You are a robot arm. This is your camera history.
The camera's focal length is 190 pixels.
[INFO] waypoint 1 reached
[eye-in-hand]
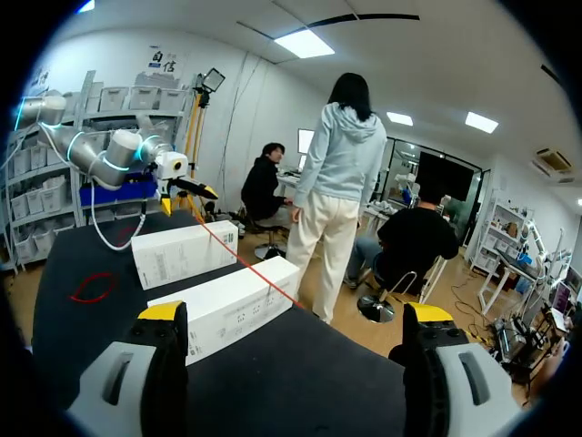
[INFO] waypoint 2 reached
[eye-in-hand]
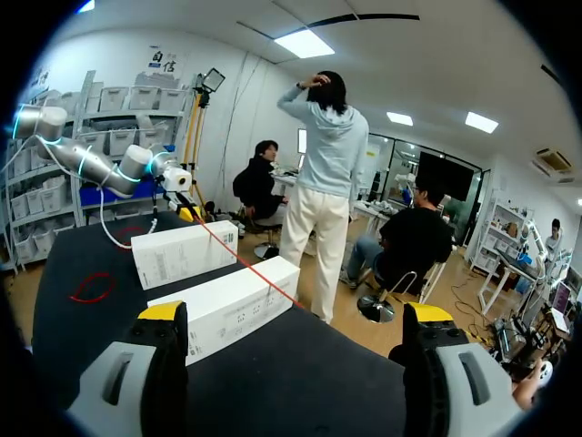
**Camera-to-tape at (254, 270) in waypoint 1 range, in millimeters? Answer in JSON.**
{"result_mm": 318}

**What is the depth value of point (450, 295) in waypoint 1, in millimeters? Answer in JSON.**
{"result_mm": 1750}

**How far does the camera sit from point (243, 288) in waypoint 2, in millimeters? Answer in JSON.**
{"result_mm": 280}

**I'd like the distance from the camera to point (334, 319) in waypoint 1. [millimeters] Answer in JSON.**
{"result_mm": 1346}

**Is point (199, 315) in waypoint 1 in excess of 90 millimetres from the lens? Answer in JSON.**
{"result": true}

